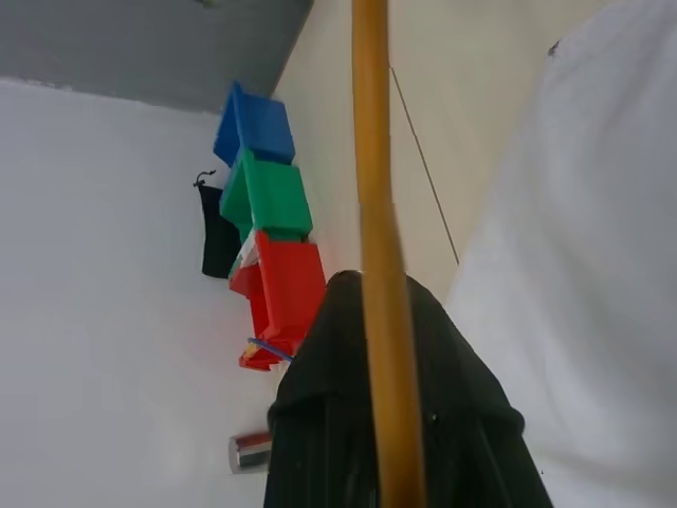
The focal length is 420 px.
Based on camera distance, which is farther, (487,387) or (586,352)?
(586,352)

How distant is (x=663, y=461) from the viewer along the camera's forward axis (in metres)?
0.176

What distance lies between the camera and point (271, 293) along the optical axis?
447 millimetres

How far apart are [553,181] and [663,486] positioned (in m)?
0.147

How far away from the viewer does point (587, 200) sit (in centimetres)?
20.4

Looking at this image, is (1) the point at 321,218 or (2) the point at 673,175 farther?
(1) the point at 321,218

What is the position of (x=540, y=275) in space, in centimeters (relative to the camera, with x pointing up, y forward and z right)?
(-1.0, 22.7, 11.1)

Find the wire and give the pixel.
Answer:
[372,212]

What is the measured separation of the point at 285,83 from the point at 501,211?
20.36 inches

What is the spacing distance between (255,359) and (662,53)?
47.2cm

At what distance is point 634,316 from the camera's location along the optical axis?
18.6 centimetres

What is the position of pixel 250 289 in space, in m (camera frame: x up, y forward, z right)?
(-0.047, 0.596, -0.126)

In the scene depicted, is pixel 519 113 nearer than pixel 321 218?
Yes

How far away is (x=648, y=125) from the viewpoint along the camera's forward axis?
178 mm

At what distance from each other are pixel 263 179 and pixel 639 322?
444 millimetres

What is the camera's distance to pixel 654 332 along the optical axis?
17.9 cm

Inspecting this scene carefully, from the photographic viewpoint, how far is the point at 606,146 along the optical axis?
0.636 ft

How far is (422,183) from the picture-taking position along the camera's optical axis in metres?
0.340
